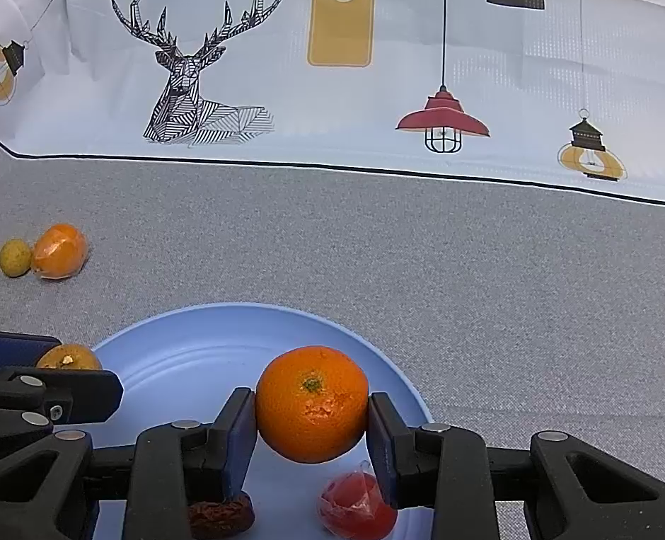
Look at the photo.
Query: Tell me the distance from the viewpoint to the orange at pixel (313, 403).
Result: 13.6 centimetres
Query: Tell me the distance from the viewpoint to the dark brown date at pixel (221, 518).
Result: 20.4 centimetres
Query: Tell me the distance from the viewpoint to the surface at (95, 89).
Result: 51.6 centimetres
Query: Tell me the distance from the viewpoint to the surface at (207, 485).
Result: 9.3 centimetres
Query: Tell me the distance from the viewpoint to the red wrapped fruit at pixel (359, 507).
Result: 20.4 centimetres
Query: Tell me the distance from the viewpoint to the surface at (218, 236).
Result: 36.8 centimetres
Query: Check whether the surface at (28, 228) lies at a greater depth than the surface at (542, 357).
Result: yes
